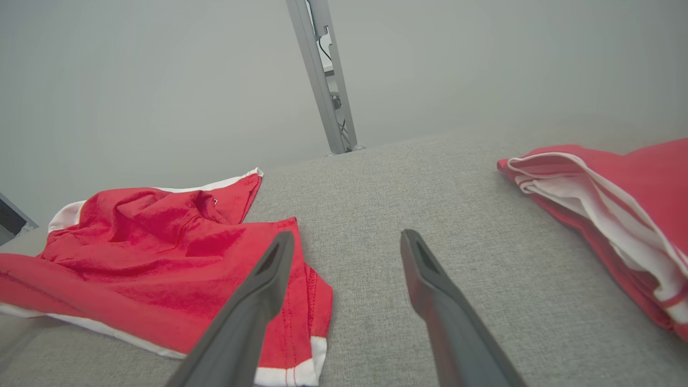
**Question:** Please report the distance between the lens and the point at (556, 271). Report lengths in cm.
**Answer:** Its depth is about 15.7 cm.

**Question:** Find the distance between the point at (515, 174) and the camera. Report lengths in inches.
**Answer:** About 8.6 in.

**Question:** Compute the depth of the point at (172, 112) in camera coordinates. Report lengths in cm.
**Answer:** 60.2 cm from the camera.

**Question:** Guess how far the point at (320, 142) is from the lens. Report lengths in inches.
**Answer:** Estimated at 25.5 in.

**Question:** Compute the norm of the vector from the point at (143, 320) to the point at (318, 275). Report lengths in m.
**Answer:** About 0.124 m, straight-line.

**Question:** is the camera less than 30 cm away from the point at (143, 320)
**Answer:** Yes

